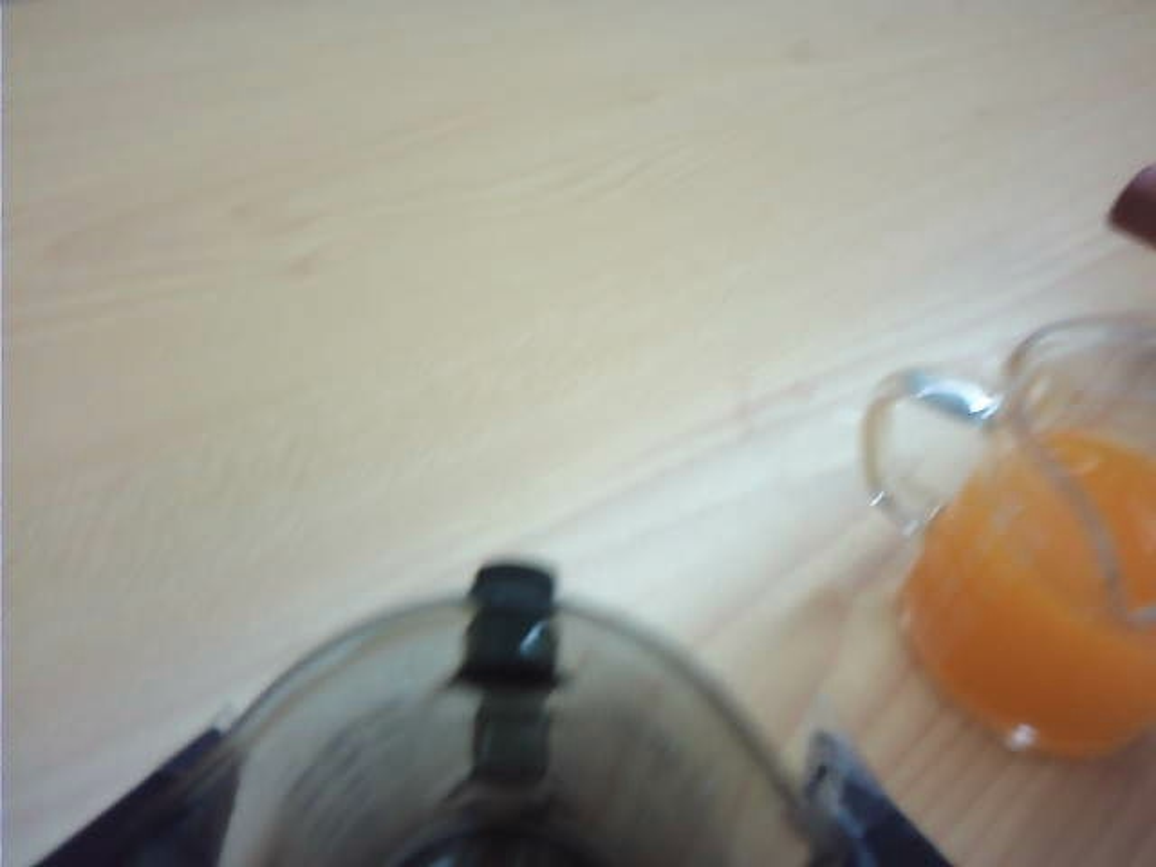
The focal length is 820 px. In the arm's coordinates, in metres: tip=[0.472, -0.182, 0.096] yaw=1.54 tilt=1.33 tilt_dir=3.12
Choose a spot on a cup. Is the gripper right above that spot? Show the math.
Cup: at (1030, 587)
Where the gripper would land: below the picture
Error right in the picture ≈ 0.078 m
Error up in the picture ≈ 0.037 m
Picture right, in the arm's axes = (cos(yaw), sin(yaw)) = (cos(1.54), sin(1.54)) = (0.031, 1.000)
Picture up, in the arm's axes = (-sin(yaw), cos(yaw)) = (-1.000, 0.031)
Move = error right * picture right + error up * picture up = 0.078 * (0.031, 1.000) + 0.037 * (-1.000, 0.031) = (-0.035, 0.079) m
New position = tip + move = (0.472, -0.182) + (-0.035, 0.079) = (0.437, -0.103) m
Distance to move = sqrt((-0.035)^2 + 0.079^2) = 0.086 m
Lined up (within 0.02 m)? 0.086 >= 0.02, so no
